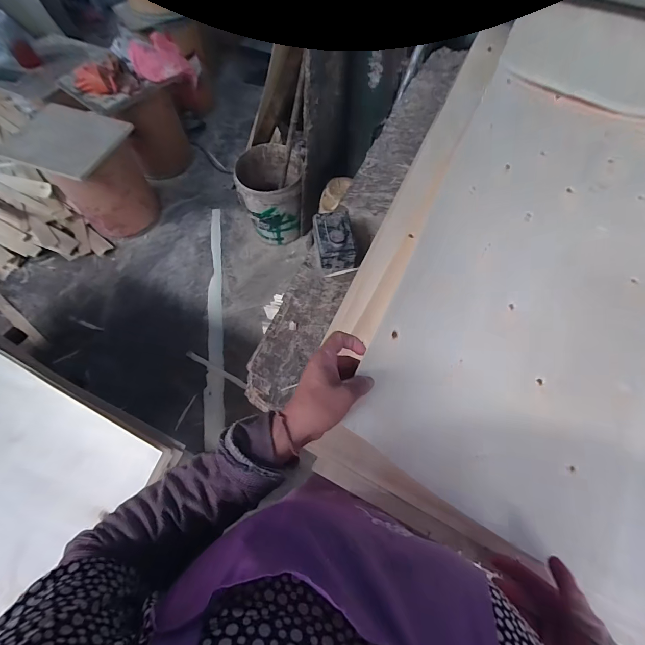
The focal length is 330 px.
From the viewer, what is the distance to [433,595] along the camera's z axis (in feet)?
0.729

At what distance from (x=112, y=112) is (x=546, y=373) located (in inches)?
74.05

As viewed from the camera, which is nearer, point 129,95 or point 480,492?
point 480,492

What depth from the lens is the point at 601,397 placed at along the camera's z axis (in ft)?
1.709

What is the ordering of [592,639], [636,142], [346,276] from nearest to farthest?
1. [592,639]
2. [346,276]
3. [636,142]

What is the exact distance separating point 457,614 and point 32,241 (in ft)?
7.113

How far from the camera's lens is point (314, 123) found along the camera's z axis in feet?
3.882

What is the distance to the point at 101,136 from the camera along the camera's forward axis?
1324mm

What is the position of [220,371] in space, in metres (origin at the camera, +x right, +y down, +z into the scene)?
(-0.452, 0.216, 1.470)

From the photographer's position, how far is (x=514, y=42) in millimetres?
828

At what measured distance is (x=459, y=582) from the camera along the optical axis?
239 mm

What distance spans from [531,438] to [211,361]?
1264mm

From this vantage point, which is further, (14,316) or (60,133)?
(14,316)

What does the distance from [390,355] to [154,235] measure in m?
1.685

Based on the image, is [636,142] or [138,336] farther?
[138,336]

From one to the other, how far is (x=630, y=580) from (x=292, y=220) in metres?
1.514

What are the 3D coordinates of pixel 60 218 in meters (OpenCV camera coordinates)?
(-1.329, -0.530, 1.684)

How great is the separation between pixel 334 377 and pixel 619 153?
907 millimetres

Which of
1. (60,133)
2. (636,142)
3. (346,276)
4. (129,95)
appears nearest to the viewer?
(346,276)

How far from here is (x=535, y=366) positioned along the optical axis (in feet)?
1.730

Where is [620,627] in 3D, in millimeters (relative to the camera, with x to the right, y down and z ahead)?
(382, 391, 425)

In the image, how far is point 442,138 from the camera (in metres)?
0.753

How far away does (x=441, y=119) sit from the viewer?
79.7 cm
